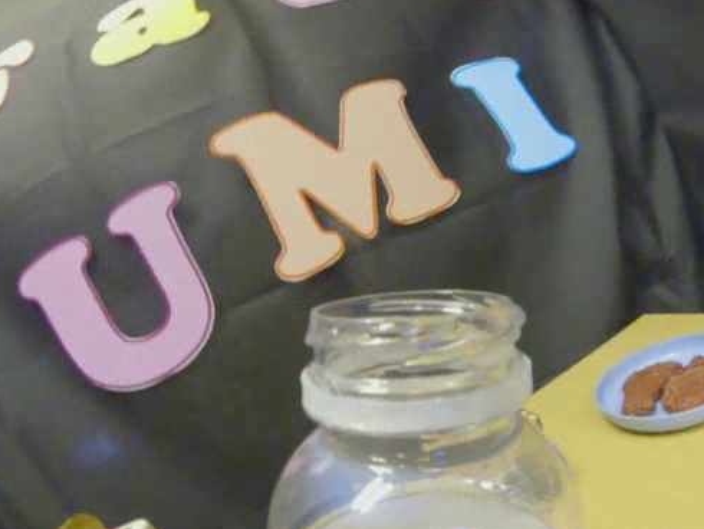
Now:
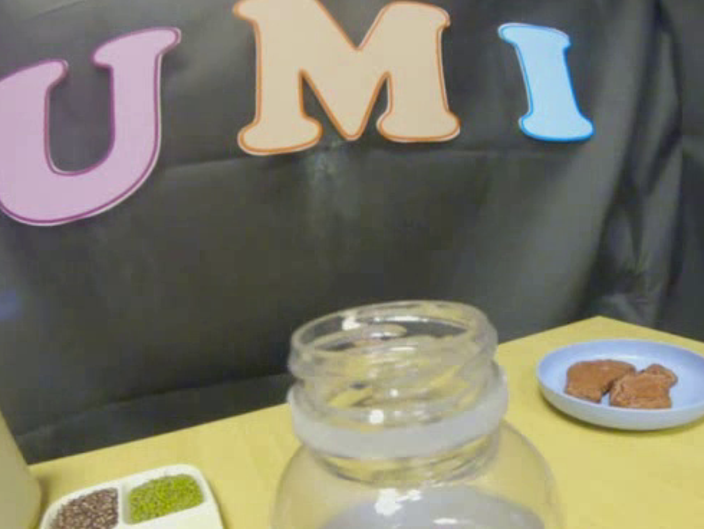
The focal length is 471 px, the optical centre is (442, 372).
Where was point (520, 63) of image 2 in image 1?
[485, 104]
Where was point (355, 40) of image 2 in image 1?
[333, 142]
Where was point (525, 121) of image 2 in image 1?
[512, 159]
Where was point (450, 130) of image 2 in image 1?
[452, 194]
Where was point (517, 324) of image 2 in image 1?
[570, 348]
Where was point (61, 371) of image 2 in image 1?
[203, 495]
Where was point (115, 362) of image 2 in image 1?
[249, 476]
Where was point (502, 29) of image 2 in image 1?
[453, 77]
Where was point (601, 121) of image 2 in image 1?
[578, 129]
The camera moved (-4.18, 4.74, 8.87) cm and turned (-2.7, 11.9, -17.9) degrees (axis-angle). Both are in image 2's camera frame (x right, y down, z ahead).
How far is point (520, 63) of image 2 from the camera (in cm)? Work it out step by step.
In image 1: (485, 104)
Lens distortion: too large to triangulate
Estimated depth ≈ 64.7 cm
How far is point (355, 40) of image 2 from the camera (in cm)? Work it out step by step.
In image 1: (333, 142)
Lens distortion: too large to triangulate
Estimated depth ≈ 50.2 cm
